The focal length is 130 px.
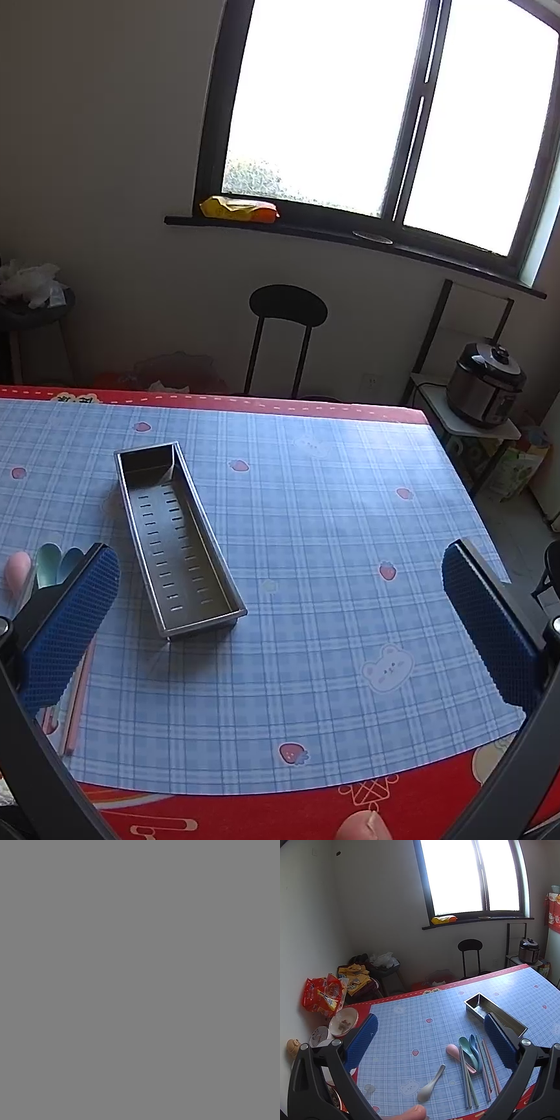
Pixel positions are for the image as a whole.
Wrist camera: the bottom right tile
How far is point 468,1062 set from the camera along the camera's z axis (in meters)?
0.35

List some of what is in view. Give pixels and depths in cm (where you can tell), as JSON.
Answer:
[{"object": "red snack bag", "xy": [323, 995], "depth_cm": 56.2}, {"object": "white spoon", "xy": [431, 1084], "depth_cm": 31.4}, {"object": "steel tray", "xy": [494, 1012]}]

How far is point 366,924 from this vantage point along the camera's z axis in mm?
1153

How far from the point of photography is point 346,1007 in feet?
2.46

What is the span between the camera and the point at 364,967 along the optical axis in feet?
3.46

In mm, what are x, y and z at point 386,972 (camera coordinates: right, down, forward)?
(-282, -67, 1117)

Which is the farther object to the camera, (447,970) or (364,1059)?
(447,970)

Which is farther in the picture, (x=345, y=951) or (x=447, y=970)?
(x=447, y=970)

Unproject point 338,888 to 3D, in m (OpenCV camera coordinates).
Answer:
(-0.851, -0.906, 0.906)

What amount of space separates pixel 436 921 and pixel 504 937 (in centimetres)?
87.7

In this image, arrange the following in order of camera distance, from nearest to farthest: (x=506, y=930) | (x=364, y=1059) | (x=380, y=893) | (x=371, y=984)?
(x=364, y=1059) → (x=371, y=984) → (x=380, y=893) → (x=506, y=930)

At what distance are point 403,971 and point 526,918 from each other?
174.7 centimetres

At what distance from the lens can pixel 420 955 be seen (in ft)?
4.48

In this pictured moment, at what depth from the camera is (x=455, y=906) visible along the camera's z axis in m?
1.26

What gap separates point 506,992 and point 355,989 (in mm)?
922

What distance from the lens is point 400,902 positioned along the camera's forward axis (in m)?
1.09

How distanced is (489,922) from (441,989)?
1.08 m

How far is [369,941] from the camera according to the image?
1.24 metres
